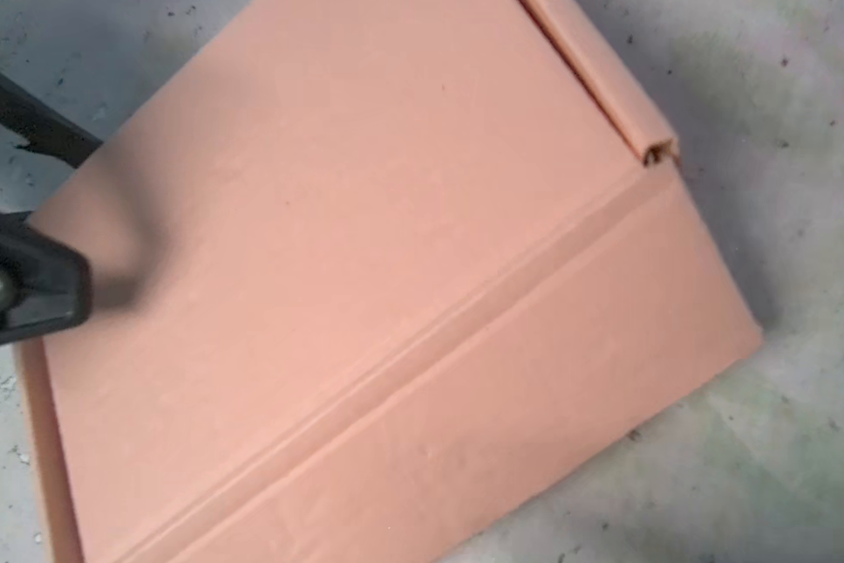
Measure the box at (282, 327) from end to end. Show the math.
Real span ~ 15.2 cm
Edges: (44, 511), (624, 65)
Span in pixels = sqrt((624 - 44)**2 + (511 - 65)**2) = 732 px
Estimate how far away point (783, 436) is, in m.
0.12
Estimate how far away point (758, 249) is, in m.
0.13
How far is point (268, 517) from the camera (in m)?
0.12
